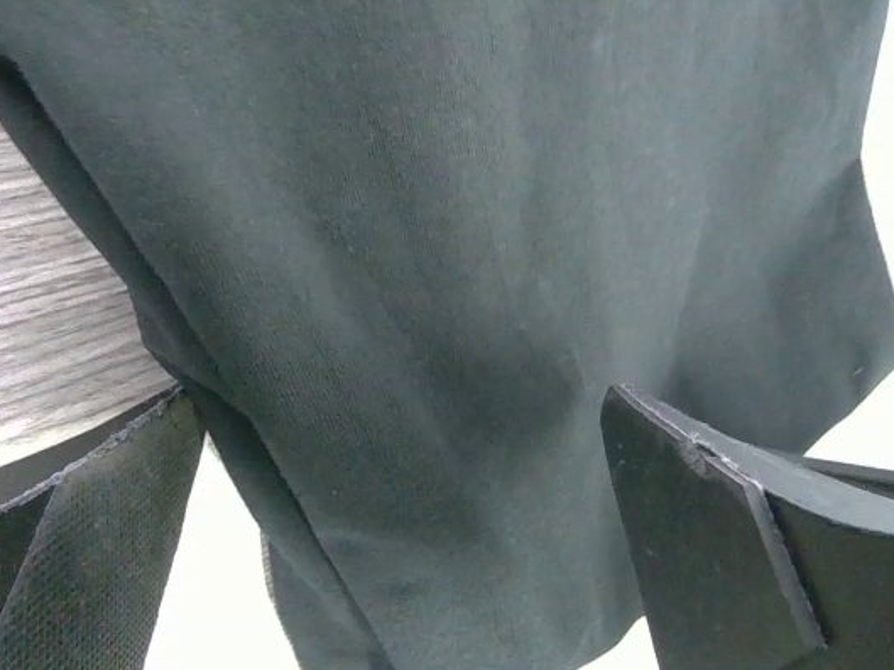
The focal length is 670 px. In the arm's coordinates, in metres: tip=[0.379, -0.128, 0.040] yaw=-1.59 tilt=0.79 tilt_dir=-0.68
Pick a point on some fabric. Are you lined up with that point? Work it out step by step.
Fabric: at (425, 173)
Where the gripper would land if it went straight down: (409, 392)
Gap right in the image ≈ 0.004 m
Gap up in the image ≈ 0.048 m
Image right, in the arm's axes = (cos(yaw), sin(yaw)) = (cos(-1.59), sin(-1.59)) = (-0.019, -1.000)
Image up, in the arm's axes = (-sin(yaw), cos(yaw)) = (1.000, -0.019)
Move = gap right × image right + gap up × image up = 0.004 × (-0.019, -1.000) + 0.048 × (1.000, -0.019) = (0.048, -0.005) m
Goal = tip + move = (0.379, -0.128) + (0.048, -0.005) = (0.427, -0.133) m
Distance to move = √(0.048² + (-0.005)²) = 0.048 m
Lined up (within 0.02 m)? 0.048 ≥ 0.02, so no
